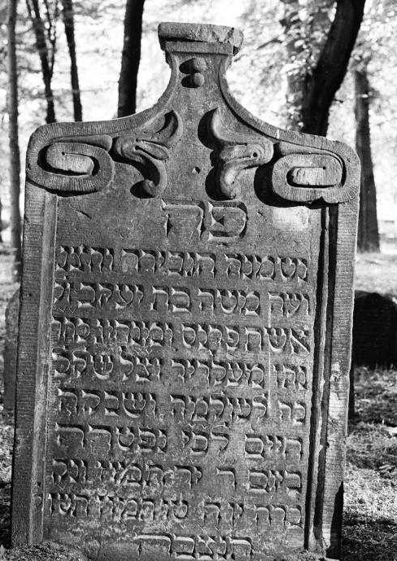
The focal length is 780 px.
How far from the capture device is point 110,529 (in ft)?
12.2

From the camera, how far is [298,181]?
3722 millimetres

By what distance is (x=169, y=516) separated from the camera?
3.74m

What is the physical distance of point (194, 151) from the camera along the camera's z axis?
3756mm

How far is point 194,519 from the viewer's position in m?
3.74

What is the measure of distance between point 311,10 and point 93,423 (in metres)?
9.91

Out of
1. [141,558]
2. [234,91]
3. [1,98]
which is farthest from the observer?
[1,98]

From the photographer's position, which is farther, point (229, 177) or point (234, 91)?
point (234, 91)

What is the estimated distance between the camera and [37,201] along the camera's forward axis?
147 inches

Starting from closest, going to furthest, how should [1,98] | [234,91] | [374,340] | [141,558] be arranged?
[141,558] < [374,340] < [234,91] < [1,98]

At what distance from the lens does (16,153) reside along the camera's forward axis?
1285 centimetres

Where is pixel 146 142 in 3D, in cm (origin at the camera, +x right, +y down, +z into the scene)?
(-25, -66, 373)

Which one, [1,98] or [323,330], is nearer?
[323,330]

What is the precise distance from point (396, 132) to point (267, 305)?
2336 centimetres

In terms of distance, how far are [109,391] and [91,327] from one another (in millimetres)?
315

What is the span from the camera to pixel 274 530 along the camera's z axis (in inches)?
148

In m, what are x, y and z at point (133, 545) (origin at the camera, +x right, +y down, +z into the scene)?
(-0.31, 1.26, 3.71)

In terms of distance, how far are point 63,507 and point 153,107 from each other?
6.44ft

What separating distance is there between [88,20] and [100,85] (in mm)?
4983

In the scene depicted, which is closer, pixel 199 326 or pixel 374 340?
pixel 199 326

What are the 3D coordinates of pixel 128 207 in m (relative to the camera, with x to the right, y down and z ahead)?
(-0.34, -0.35, 3.74)

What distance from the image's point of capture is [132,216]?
12.3 feet

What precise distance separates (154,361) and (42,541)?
3.32 ft
